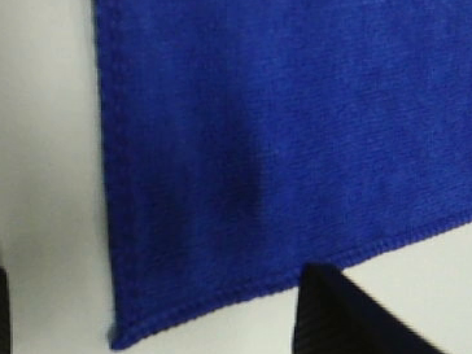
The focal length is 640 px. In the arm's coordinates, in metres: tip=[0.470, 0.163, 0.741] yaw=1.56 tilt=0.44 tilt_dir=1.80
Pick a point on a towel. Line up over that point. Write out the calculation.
Towel: pixel (333, 36)
Going straight down, the gripper lands at: (117, 274)
Error right in the image: about 0.056 m
Error up in the image: about 0.048 m
Image right, in the arm's axes = (cos(yaw), sin(yaw)) = (cos(1.56), sin(1.56)) = (0.011, 1.000)
Image up, in the arm's axes = (-sin(yaw), cos(yaw)) = (-1.000, 0.011)
Move = error right * image right + error up * image up = 0.056 * (0.011, 1.000) + 0.048 * (-1.000, 0.011) = (-0.047, 0.057) m
Target = tip + move = (0.470, 0.163) + (-0.047, 0.057) = (0.423, 0.220) m
Distance to move = sqrt((-0.047)^2 + 0.057^2) = 0.074 m
Lined up before the move (within 0.02 m)? 0.074 >= 0.02, so no
